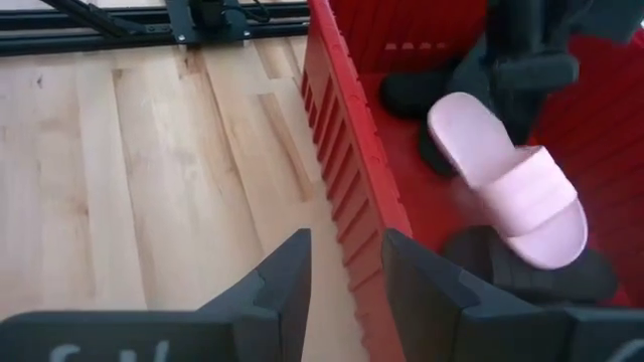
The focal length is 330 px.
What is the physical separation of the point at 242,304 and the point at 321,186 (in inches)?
16.27

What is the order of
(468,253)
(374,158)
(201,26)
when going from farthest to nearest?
(201,26) → (468,253) → (374,158)

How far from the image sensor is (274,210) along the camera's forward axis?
440mm

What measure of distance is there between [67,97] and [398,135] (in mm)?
491

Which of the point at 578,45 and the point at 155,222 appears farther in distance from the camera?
the point at 578,45

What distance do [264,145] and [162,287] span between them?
231 millimetres

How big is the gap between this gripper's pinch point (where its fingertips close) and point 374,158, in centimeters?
15.5

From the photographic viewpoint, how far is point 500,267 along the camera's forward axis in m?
0.396

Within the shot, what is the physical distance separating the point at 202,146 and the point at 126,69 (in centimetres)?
18.2

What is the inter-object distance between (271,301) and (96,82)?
0.551 meters

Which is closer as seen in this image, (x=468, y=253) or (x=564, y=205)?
(x=564, y=205)

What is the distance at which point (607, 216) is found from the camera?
0.473 m

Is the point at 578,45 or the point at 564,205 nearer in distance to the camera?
the point at 564,205

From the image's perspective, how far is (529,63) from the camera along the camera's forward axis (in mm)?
256

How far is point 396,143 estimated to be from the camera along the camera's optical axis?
52.5cm

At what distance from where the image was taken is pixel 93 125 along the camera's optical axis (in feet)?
1.451

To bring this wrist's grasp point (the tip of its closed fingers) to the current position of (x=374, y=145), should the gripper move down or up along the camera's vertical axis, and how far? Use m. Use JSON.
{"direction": "up", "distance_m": 0.048}

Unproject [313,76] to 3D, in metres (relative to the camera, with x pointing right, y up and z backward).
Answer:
(-0.010, 0.145, -0.448)

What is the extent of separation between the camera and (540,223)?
36.7 cm

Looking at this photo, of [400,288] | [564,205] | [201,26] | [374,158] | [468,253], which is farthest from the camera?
[201,26]

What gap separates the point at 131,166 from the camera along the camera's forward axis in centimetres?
42.7

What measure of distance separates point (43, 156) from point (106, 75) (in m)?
0.151

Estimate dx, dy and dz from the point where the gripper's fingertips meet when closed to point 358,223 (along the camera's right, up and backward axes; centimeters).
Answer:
(3.0, -2.5, -23.9)

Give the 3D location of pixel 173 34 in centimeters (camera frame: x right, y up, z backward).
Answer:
(-23.9, 24.1, -52.8)

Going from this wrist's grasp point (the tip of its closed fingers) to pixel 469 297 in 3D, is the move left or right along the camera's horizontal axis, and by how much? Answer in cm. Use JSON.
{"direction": "right", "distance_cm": 1.8}

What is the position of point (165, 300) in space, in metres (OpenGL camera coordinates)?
(-0.172, -0.131, -0.361)

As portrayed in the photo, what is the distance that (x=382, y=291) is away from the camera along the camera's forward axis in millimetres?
304
